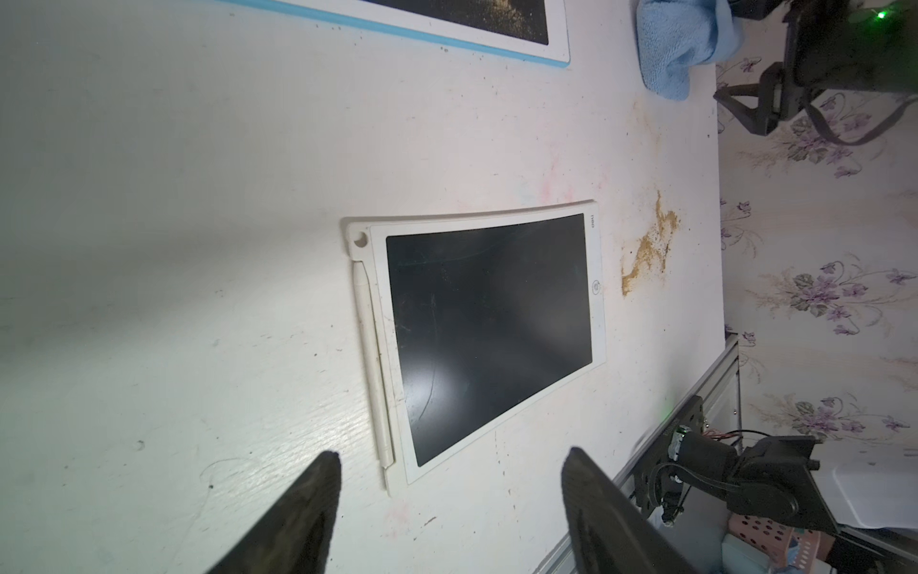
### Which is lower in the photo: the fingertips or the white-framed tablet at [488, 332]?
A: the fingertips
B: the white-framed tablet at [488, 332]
A: the fingertips

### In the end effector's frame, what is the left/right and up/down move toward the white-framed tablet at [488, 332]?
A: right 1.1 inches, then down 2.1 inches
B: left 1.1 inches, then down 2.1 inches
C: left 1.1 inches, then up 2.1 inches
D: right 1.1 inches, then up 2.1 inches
A: right 1.1 inches, then down 2.1 inches

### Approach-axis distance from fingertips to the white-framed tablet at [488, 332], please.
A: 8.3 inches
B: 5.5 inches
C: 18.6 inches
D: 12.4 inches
B: 5.5 inches

